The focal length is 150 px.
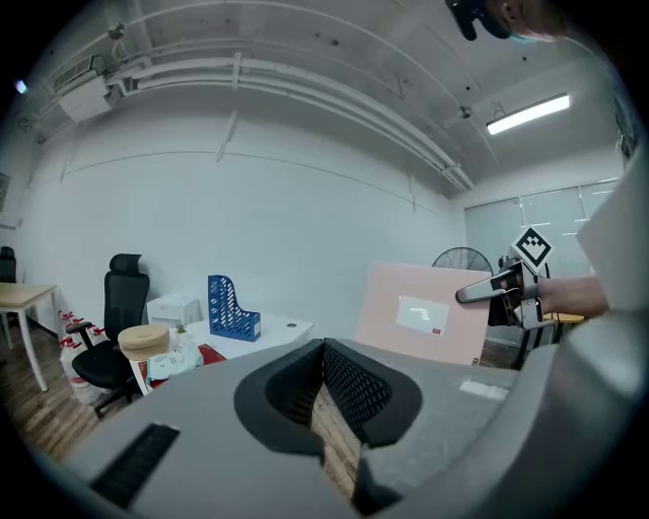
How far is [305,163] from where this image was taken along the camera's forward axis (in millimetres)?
1443

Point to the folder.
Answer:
[426,315]

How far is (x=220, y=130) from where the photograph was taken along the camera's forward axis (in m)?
1.100

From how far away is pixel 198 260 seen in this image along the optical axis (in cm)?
108.5

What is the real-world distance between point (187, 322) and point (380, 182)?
2.472m

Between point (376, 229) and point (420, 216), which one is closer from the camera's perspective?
point (376, 229)

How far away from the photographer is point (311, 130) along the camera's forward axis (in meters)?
1.483

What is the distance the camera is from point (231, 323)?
0.703m

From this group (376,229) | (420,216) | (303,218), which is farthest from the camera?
(420,216)

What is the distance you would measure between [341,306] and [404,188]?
1.911 m

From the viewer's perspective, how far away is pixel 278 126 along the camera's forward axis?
1.339 metres

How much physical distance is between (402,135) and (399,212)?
100.4cm

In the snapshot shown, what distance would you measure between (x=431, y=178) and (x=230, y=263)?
3.420 m

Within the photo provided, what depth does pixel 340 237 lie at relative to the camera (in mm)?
1588

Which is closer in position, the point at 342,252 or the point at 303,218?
the point at 303,218

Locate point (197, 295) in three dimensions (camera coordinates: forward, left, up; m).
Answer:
(1.074, 1.080, -0.315)

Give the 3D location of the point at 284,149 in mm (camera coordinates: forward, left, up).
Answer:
(1367, 408, 1132)

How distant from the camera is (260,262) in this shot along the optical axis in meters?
1.286

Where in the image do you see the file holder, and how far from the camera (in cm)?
(232,308), 73.9 cm
